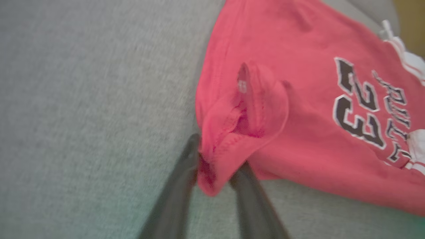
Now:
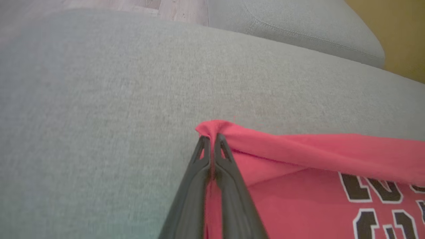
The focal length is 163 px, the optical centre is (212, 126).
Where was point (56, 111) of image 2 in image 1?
out of view
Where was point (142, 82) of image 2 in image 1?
out of view
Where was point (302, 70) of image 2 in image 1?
out of view
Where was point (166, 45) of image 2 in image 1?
out of view
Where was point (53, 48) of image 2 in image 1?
out of view
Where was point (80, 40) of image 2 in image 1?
out of view
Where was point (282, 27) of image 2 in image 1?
out of view
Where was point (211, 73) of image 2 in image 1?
out of view
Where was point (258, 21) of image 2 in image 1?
out of view
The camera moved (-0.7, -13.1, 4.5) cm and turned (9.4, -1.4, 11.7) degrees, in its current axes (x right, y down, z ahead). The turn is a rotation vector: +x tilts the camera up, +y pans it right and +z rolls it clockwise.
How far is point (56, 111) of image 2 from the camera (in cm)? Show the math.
In image 1: out of view, so can't triangulate
Estimated depth ≈ 13.5 cm
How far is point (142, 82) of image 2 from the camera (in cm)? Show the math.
In image 1: out of view, so can't triangulate
Estimated depth ≈ 16.7 cm
